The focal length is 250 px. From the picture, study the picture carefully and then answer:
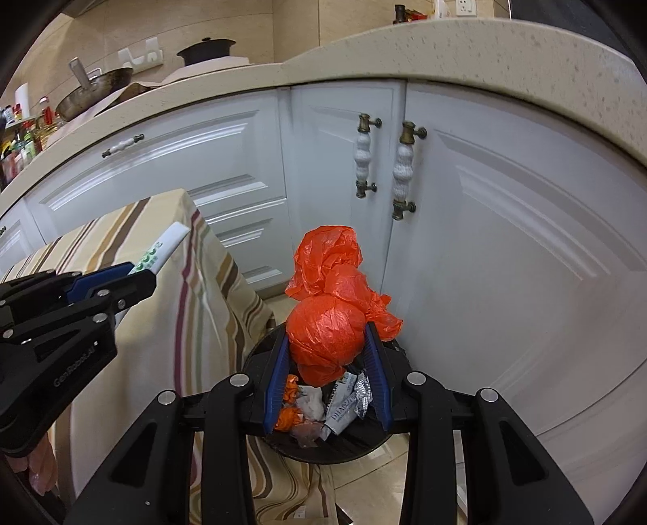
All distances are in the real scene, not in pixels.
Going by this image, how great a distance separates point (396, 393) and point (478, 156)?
0.678 feet

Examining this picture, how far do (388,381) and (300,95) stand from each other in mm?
579

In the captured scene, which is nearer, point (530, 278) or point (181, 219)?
point (530, 278)

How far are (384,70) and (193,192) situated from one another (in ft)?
1.74

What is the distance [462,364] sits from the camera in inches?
10.60

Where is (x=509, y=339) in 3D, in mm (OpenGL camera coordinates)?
(183, -68, -192)

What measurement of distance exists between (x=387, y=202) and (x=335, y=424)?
354mm

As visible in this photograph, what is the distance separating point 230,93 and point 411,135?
1.483ft

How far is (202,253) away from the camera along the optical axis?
1.272ft

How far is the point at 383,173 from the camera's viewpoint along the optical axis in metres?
0.30

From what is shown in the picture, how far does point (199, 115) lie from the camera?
428mm

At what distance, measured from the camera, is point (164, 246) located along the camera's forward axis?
0.475 ft

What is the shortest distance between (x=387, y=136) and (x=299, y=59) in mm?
271

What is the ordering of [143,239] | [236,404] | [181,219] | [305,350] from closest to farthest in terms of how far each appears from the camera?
[236,404] < [305,350] < [143,239] < [181,219]

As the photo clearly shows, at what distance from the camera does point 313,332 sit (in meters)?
0.10

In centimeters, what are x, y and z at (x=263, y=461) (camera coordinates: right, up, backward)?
(-8.6, -25.9, -25.7)

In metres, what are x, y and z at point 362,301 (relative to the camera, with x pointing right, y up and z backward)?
(0.017, -0.015, -0.120)

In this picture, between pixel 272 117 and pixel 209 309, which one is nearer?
pixel 209 309

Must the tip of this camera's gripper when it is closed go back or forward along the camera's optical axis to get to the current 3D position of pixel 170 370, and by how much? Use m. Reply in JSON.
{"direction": "forward", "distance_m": 0.037}

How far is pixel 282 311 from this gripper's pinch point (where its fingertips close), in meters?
0.77

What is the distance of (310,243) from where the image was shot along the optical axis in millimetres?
151

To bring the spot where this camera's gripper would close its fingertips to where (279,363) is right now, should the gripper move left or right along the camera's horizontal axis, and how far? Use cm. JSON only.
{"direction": "left", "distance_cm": 1.9}

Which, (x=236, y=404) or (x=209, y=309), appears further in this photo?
(x=209, y=309)

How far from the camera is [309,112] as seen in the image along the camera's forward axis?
1.448 ft

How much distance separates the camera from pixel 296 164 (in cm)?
61.1

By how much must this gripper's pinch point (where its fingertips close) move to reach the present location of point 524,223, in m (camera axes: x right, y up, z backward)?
(0.160, 0.076, -0.023)

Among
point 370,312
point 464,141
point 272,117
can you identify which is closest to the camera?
point 370,312
